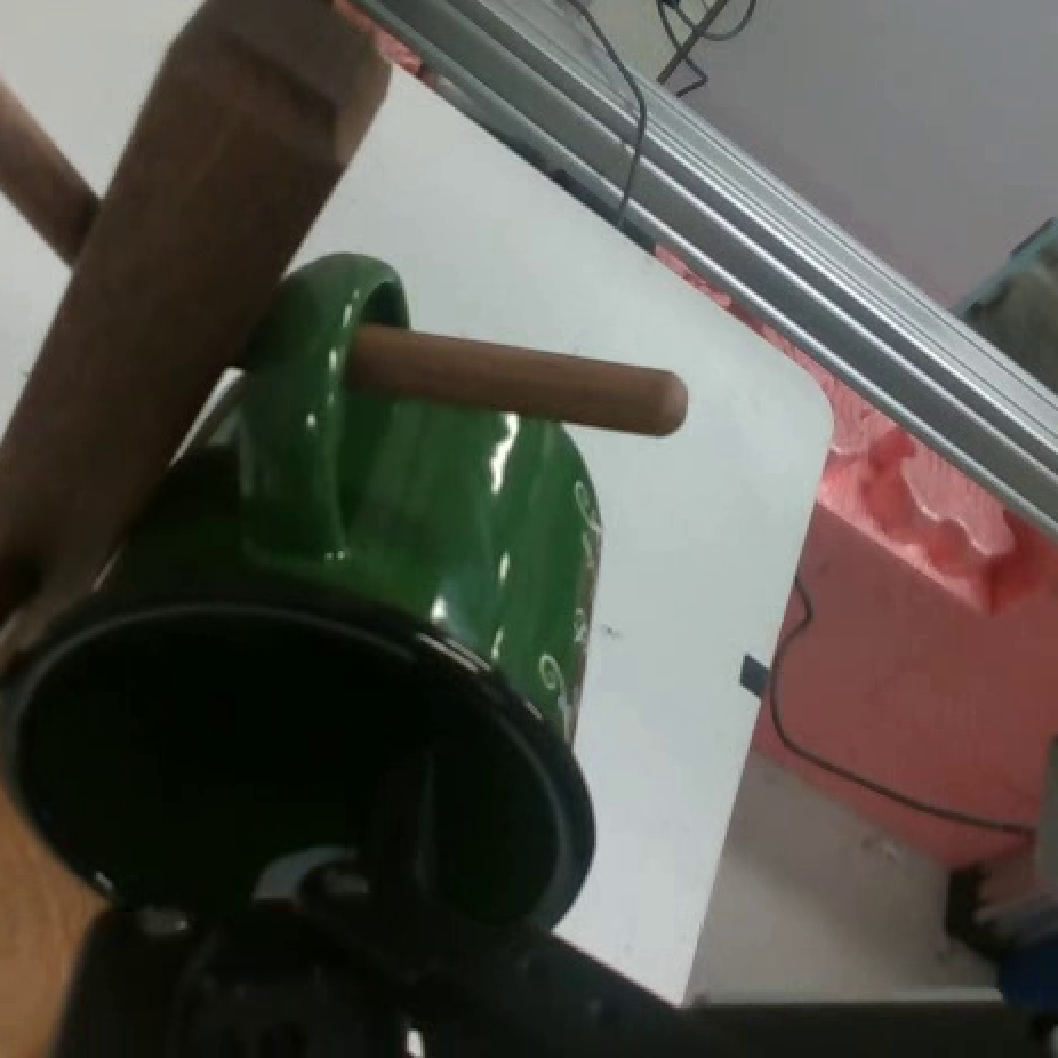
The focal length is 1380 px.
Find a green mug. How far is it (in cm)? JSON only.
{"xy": [369, 656], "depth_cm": 20.2}
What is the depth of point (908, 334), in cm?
94.1
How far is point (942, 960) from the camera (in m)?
1.382
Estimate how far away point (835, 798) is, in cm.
140.5
